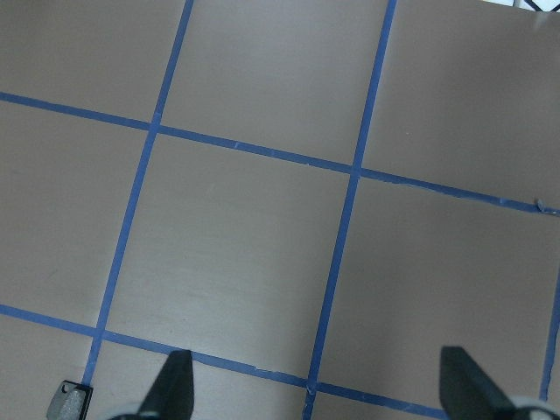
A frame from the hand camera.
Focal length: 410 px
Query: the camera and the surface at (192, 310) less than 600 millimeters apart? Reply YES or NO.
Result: YES.
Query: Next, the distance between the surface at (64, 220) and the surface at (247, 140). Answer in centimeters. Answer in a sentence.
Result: Going straight from the surface at (64, 220) to the surface at (247, 140) covers 22.9 centimeters.
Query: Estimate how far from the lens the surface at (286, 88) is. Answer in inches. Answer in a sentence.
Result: The surface at (286, 88) is at a depth of 18.9 inches.
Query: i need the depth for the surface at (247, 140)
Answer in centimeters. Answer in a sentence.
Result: The camera is separated from the surface at (247, 140) by 47.2 centimeters.
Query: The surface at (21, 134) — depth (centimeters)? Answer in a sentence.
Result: The surface at (21, 134) appears at a camera distance of 47.9 centimeters.
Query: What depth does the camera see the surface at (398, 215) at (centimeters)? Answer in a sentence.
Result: The camera sees the surface at (398, 215) at a depth of 45.7 centimeters.
